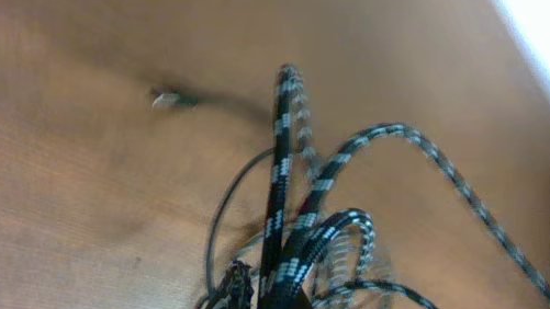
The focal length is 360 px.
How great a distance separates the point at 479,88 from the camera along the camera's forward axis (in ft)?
1.635

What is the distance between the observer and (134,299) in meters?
0.224

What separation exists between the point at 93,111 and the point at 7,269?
0.096 m

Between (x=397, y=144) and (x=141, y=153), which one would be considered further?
(x=397, y=144)

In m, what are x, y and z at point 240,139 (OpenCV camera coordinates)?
(-0.026, -0.011, 0.267)

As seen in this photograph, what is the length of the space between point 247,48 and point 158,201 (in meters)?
0.128

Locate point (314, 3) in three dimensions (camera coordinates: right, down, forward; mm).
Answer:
(33, -129, 306)

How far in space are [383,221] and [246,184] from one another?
18.1 centimetres

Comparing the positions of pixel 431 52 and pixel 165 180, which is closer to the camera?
pixel 165 180

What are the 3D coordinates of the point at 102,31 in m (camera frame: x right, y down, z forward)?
(-0.101, -0.072, 0.206)

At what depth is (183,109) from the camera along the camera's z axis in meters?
0.239

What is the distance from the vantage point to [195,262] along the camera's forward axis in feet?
0.817

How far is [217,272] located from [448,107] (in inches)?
13.85

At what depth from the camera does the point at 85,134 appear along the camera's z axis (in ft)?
0.665

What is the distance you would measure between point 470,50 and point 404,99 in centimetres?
16.6

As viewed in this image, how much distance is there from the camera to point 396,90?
15.03 inches

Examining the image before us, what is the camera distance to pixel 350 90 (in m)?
0.338

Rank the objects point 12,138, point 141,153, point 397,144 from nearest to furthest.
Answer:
point 12,138, point 141,153, point 397,144

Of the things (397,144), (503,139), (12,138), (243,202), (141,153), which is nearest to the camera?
(12,138)

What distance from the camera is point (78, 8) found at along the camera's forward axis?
0.198 m

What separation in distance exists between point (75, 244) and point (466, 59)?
489 mm

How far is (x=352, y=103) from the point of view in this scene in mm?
341

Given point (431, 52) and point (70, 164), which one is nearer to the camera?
point (70, 164)
